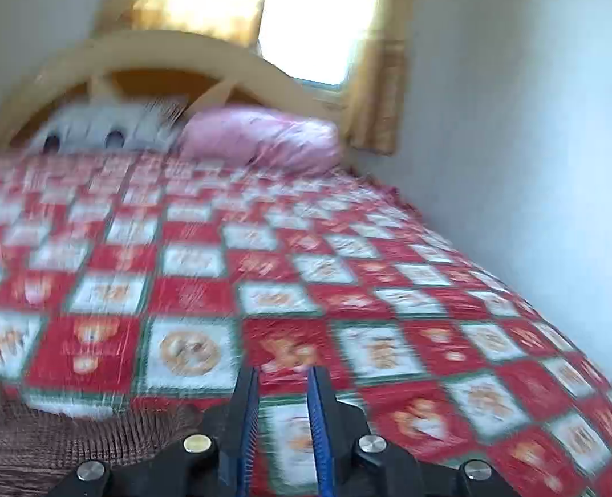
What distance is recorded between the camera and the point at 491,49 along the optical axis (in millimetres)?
1524

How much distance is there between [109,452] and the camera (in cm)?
16.2

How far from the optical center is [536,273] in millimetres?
1321

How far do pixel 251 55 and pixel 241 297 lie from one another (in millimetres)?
1382

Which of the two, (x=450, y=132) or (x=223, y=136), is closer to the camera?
(x=223, y=136)

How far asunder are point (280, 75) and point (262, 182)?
2.524 ft

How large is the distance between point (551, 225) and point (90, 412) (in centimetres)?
165.5

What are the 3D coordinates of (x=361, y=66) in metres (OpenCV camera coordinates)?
(0.278, -0.884, 1.514)

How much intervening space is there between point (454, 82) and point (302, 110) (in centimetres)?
97.8

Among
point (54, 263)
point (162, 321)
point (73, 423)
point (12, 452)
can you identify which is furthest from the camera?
point (54, 263)

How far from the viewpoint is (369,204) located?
98.2cm

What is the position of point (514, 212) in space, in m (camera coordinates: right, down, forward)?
(1.011, -0.194, 1.473)

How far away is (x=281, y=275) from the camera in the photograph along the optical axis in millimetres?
462

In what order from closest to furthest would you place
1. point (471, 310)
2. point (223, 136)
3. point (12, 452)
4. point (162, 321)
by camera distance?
point (12, 452) < point (162, 321) < point (471, 310) < point (223, 136)

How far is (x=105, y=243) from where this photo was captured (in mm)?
444

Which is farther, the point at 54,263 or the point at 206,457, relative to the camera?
the point at 54,263

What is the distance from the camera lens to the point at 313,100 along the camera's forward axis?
1.531 meters

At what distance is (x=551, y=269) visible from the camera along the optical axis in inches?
49.21

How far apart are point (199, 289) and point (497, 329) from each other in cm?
41.1

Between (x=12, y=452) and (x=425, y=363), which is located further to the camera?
(x=425, y=363)

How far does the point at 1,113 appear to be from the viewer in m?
1.104

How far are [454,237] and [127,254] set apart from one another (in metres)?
1.802

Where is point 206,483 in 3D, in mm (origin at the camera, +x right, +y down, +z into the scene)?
(-20, 49, 59)
